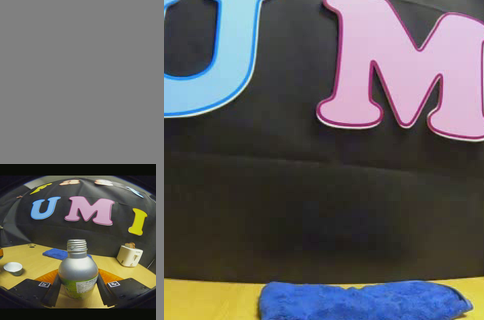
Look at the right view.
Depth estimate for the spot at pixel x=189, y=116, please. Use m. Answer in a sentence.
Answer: Seen from the camera, the spot at pixel x=189, y=116 lies at a depth of 0.543 m.
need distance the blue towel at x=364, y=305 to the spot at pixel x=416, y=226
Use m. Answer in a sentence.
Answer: A straight line from the blue towel at x=364, y=305 to the spot at pixel x=416, y=226 would be 0.246 m long.
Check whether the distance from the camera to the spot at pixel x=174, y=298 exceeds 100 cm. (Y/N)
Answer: N
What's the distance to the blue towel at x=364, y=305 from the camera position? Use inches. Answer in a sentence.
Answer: From the viewpoint of this photo, the blue towel at x=364, y=305 is 17.4 in away.
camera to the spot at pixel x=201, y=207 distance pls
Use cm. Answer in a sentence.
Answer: The distance between the lens and the spot at pixel x=201, y=207 is 56.6 cm.
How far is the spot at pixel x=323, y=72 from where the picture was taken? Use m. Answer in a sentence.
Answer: The camera sees the spot at pixel x=323, y=72 at a depth of 0.581 m.
